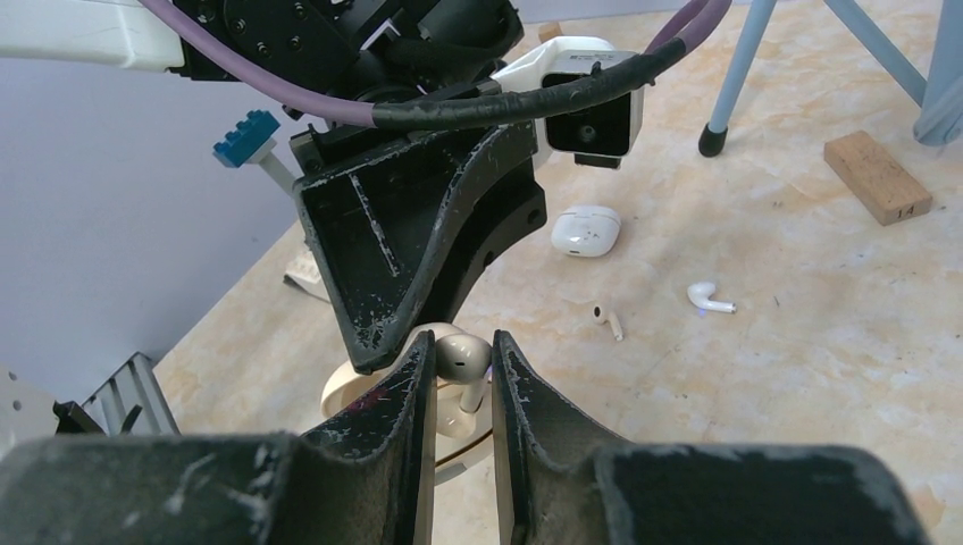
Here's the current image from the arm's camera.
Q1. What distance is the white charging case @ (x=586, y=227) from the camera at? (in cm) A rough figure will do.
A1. 39 centimetres

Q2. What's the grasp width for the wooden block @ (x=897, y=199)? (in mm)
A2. 32 millimetres

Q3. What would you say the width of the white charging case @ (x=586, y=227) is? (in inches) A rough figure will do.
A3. 2 inches

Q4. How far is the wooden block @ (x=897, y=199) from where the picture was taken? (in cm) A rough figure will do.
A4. 30 centimetres

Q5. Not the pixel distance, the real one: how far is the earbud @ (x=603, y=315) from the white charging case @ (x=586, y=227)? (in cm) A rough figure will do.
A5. 8 centimetres

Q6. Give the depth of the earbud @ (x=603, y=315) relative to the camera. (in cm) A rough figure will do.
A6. 35 centimetres

